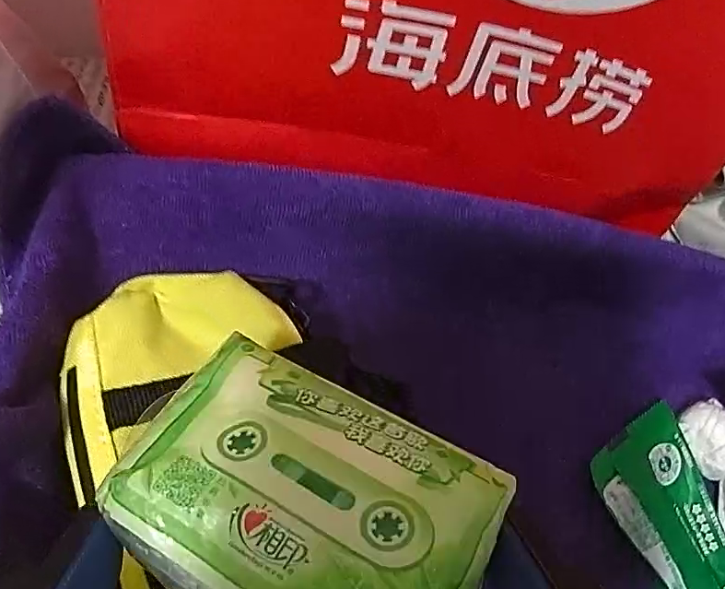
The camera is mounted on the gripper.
**In this picture, how far from the camera is the surface at (x=685, y=184)?**
7.7in

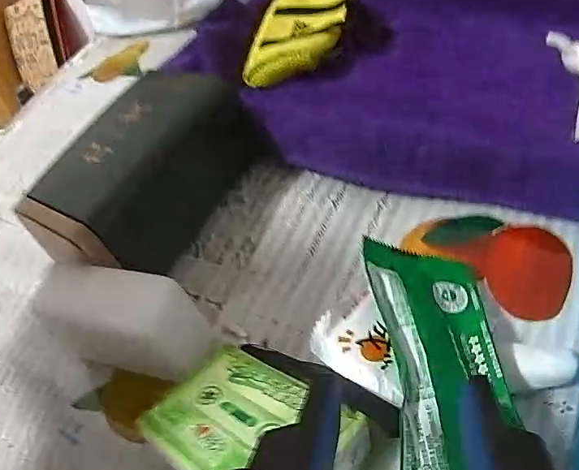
**In this picture, how far from the camera is the surface at (x=101, y=268)?**
8.5in

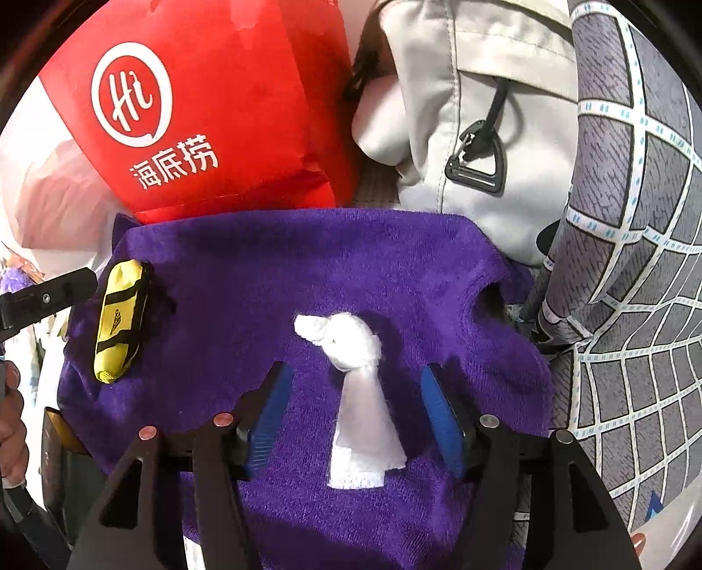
**In this picture, how far from the camera is the surface at (x=200, y=176)?**
5.9in

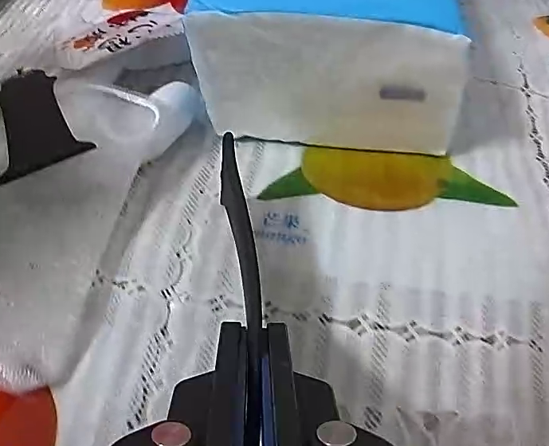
**In this picture, how far from the camera is the surface at (x=100, y=319)?**
5.5in

